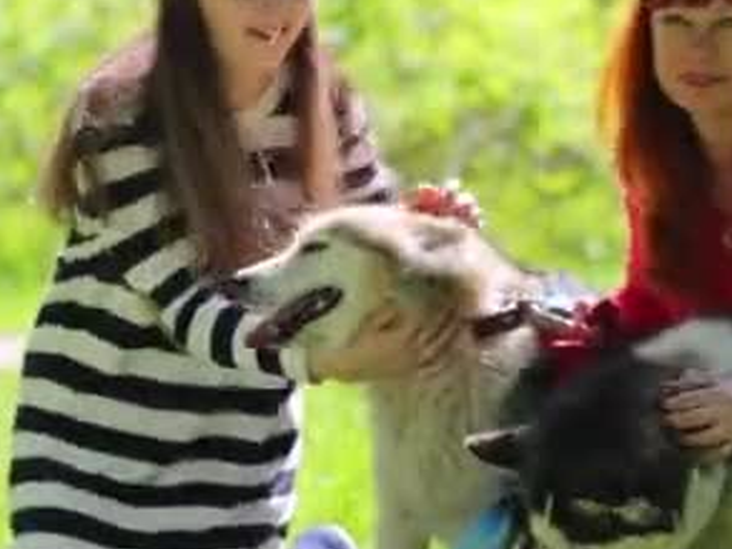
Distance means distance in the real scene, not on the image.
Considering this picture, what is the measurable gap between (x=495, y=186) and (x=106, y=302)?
35.0 feet

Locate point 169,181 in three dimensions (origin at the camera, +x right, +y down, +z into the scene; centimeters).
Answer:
(-41, -19, 449)

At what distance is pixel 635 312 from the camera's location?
15.7ft

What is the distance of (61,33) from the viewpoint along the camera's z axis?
14.3 metres

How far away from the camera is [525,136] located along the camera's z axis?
1493 centimetres

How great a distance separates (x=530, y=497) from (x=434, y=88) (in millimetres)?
10455

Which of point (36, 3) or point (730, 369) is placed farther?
point (36, 3)

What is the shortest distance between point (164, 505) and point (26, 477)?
31 centimetres

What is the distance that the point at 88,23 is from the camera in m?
14.4

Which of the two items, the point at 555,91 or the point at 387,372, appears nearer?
the point at 387,372

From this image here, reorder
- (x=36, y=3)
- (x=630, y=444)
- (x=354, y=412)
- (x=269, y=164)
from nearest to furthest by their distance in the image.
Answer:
(x=630, y=444), (x=269, y=164), (x=354, y=412), (x=36, y=3)

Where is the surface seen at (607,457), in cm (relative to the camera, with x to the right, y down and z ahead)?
(44, 33, 387)

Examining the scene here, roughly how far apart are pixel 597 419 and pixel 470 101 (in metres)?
10.8

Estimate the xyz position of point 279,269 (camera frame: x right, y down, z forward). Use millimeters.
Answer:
(-174, -10, 4302)

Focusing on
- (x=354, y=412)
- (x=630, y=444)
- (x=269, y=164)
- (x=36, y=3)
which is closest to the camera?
(x=630, y=444)

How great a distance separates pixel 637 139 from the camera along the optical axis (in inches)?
182

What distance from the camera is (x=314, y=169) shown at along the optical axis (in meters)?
4.74

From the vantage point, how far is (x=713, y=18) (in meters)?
4.33

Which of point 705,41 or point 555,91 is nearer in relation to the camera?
point 705,41

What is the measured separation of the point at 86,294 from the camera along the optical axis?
15.1ft

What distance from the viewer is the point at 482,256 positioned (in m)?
4.40

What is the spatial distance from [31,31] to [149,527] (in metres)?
10.3

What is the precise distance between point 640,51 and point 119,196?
1154mm
